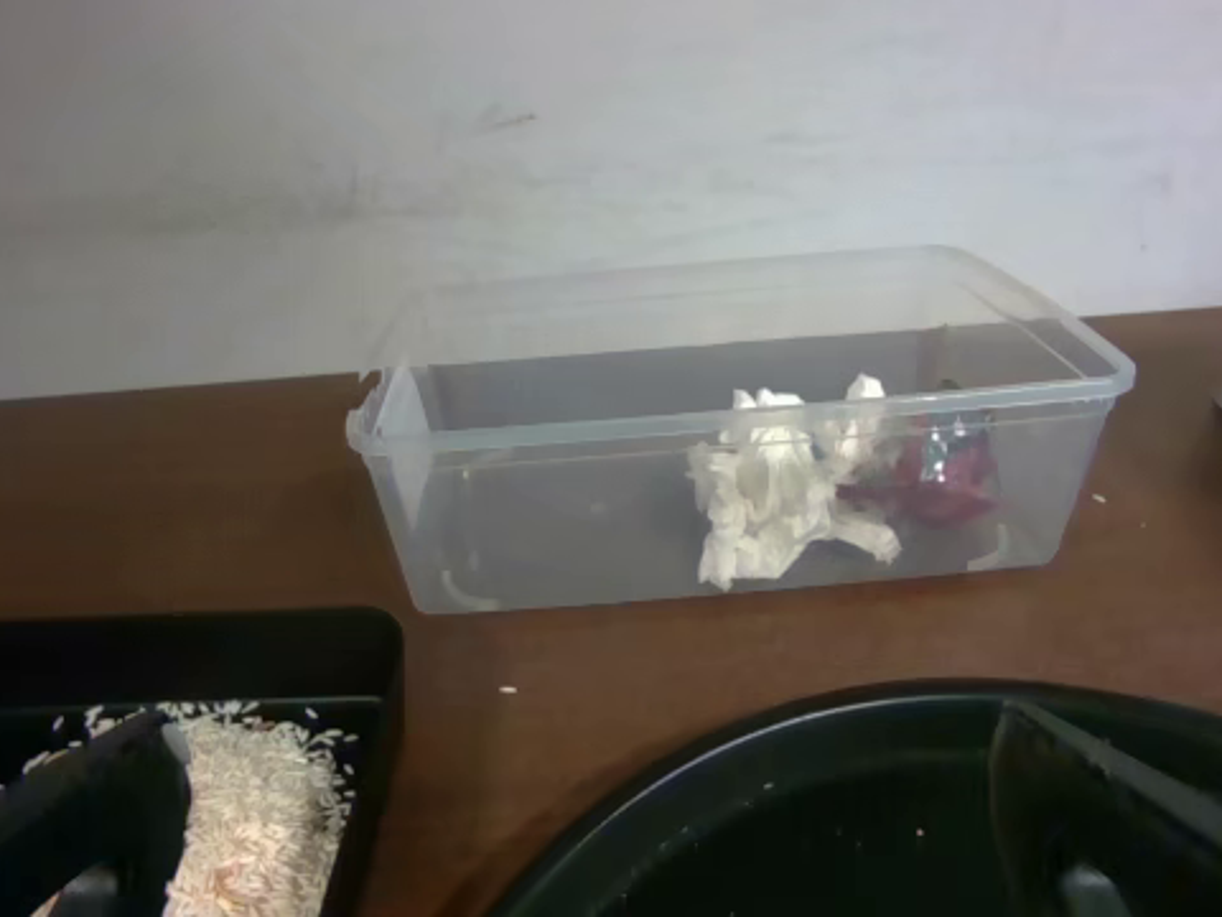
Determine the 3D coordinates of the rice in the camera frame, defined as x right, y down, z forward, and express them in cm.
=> (-11.3, 11.3, 28.2)
